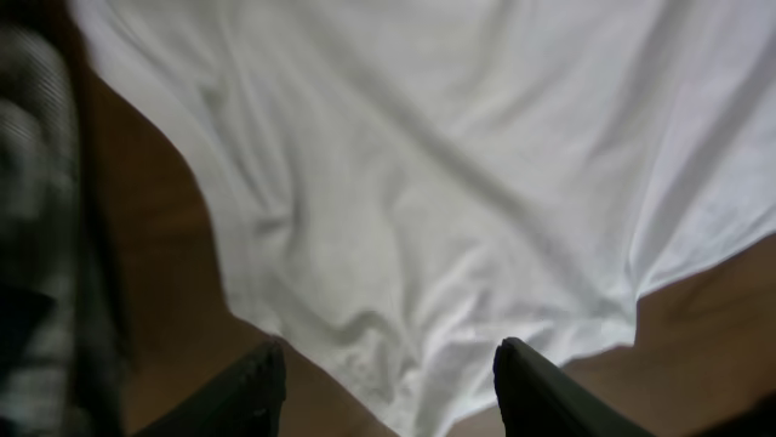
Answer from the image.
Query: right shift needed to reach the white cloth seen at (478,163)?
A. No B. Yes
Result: B
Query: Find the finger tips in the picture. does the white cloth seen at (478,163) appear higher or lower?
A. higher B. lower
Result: A
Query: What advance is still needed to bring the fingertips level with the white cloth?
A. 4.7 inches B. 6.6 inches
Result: B
